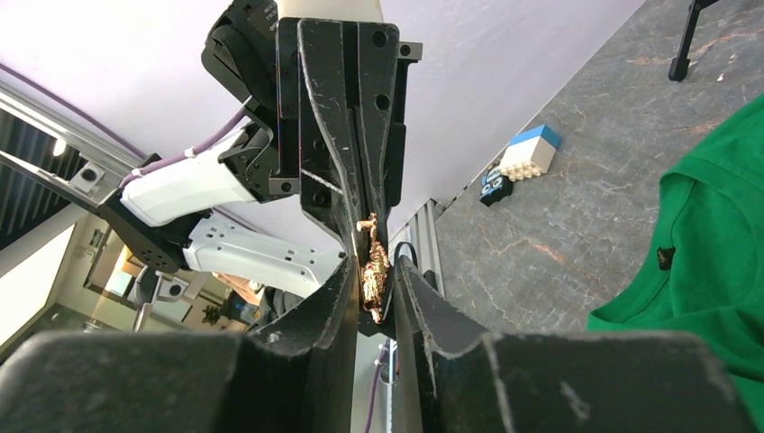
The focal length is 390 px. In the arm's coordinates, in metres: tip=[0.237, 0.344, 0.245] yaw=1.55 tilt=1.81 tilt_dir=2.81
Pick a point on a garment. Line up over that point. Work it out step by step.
Garment: pixel (701, 297)
Spot straight below the gripper: (377, 262)
Offset right in the image ≈ 0.067 m
Offset up in the image ≈ 0.074 m (as if seen from straight overhead; perspective puts the point's pixel below the landing spot)
Image right, in the arm's axes = (cos(yaw), sin(yaw)) = (cos(1.55), sin(1.55)) = (0.021, 1.000)
Image up, in the arm's axes = (-sin(yaw), cos(yaw)) = (-1.000, 0.021)
Move = offset right × image right + offset up × image up = 0.067 × (0.021, 1.000) + 0.074 × (-1.000, 0.021) = (-0.073, 0.069) m
Target = tip + move = (0.237, 0.344) + (-0.073, 0.069) = (0.164, 0.413) m
Length of the move = √((-0.073)² + 0.069²) = 0.100 m
Lined up to begin with (within 0.02 m)? 0.100 ≥ 0.02, so no
